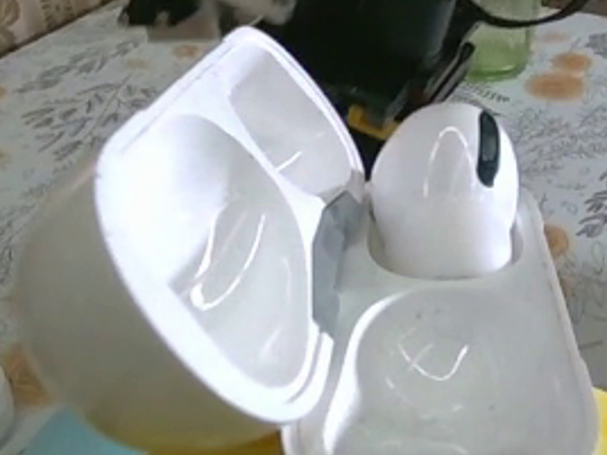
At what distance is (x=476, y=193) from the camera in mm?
83

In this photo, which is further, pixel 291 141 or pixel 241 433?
pixel 291 141

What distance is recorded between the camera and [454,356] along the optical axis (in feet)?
0.23

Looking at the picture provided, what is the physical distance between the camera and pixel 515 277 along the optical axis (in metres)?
0.08

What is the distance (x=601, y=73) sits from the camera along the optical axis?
1.949ft

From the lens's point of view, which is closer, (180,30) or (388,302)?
(388,302)

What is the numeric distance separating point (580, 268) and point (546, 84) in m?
0.20

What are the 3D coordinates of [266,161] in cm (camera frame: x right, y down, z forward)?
(-0.3, -0.6, 8.1)

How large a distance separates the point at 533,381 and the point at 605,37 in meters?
0.64

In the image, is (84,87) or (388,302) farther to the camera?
(84,87)

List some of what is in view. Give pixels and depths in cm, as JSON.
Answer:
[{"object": "open charging case", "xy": [445, 365], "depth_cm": 6.8}]

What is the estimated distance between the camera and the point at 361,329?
0.07 meters

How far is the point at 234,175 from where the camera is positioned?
0.244ft

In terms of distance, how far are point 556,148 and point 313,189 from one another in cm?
46.2

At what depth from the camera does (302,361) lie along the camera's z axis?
0.07 m

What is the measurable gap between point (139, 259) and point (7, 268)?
17.43 inches

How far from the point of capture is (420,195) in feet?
0.27

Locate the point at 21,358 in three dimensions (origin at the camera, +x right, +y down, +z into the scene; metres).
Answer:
(-0.123, 0.056, 0.421)
